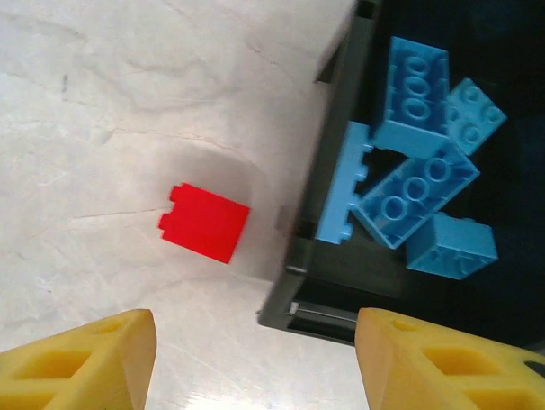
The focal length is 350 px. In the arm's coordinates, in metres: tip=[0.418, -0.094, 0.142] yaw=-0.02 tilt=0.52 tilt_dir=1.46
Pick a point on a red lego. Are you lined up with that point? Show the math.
Red lego: at (204, 223)
Going straight down, the gripper lands at: (243, 265)
Offset right in the image ≈ -0.021 m
Offset up in the image ≈ 0.027 m
Image right, in the arm's axes = (cos(yaw), sin(yaw)) = (cos(-0.02), sin(-0.02)) = (1.000, -0.020)
Image up, in the arm's axes = (-sin(yaw), cos(yaw)) = (0.020, 1.000)
Move = offset right × image right + offset up × image up = -0.021 × (1.000, -0.020) + 0.027 × (0.020, 1.000) = (-0.020, 0.027) m
Goal = tip + move = (0.418, -0.094) + (-0.020, 0.027) = (0.398, -0.067) m
Length of the move = √((-0.020)² + 0.027²) = 0.034 m
Lined up (within 0.02 m)? 0.034 ≥ 0.02, so no
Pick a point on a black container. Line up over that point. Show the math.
Black container: at (318, 181)
Going straight down, the gripper lands at: (243, 265)
Offset right in the image ≈ 0.028 m
Offset up in the image ≈ 0.043 m
Image right, in the arm's axes = (cos(yaw), sin(yaw)) = (cos(-0.02), sin(-0.02)) = (1.000, -0.020)
Image up, in the arm's axes = (-sin(yaw), cos(yaw)) = (0.020, 1.000)
Move = offset right × image right + offset up × image up = 0.028 × (1.000, -0.020) + 0.043 × (0.020, 1.000) = (0.029, 0.042) m
Goal = tip + move = (0.418, -0.094) + (0.029, 0.042) = (0.447, -0.052) m
Length of the move = √(0.029² + 0.042²) = 0.051 m
Already lined up (within 0.02 m)? 0.051 ≥ 0.02, so no
